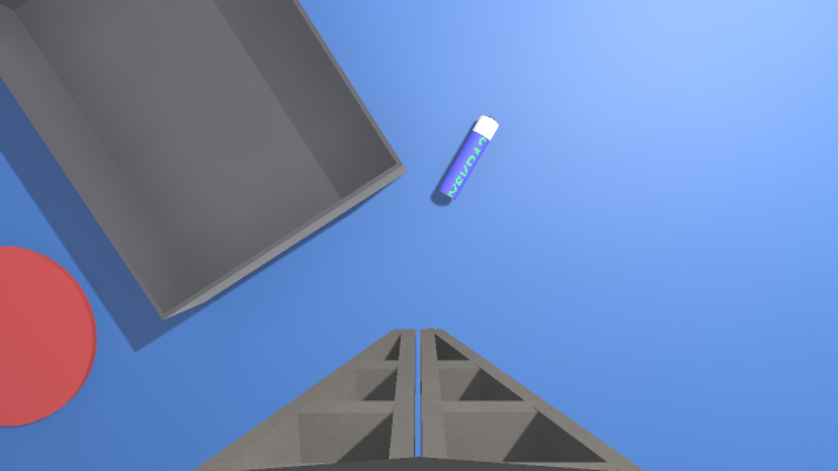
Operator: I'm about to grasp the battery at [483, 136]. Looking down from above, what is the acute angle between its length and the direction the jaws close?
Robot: Approx. 60 deg
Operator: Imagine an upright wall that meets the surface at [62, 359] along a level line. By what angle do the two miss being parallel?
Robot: Approx. 90 deg
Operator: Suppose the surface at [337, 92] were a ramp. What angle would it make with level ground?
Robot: Approx. 0 deg
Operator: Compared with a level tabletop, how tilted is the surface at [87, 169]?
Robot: Approx. 90 deg
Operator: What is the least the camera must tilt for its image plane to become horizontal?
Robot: Approx. 3 deg
